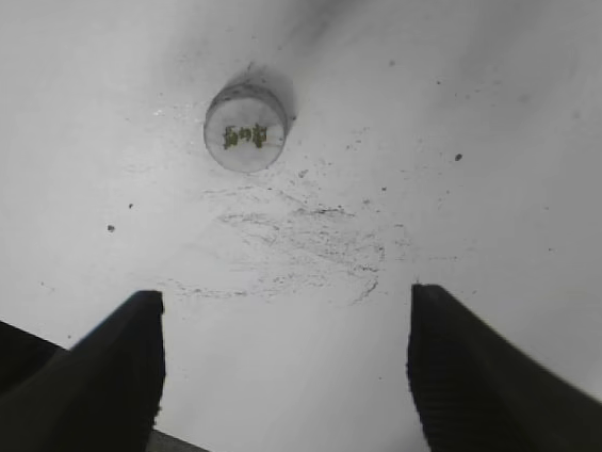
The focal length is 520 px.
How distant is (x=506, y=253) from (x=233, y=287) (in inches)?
4.59

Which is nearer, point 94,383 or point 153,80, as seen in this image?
point 94,383

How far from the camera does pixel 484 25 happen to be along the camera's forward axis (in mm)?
180

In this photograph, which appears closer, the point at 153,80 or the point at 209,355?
the point at 153,80

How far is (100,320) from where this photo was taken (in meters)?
0.230

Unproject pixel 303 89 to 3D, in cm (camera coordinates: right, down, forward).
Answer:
(0.1, -4.9, 18.8)

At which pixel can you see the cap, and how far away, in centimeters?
(245, 130), 18.2 centimeters

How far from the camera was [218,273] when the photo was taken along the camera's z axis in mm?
222

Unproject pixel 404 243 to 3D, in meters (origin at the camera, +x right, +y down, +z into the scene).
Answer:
(0.043, 0.007, 0.219)

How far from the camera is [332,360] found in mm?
246

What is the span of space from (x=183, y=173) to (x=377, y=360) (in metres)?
0.126

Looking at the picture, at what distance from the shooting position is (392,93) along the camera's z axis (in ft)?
0.623

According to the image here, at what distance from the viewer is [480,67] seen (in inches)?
7.37

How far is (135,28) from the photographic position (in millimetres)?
176

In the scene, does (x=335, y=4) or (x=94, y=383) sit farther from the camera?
(x=335, y=4)

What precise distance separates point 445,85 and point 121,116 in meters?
0.118

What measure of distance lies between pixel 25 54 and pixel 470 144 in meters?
0.163

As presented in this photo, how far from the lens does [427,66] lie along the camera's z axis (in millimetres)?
186
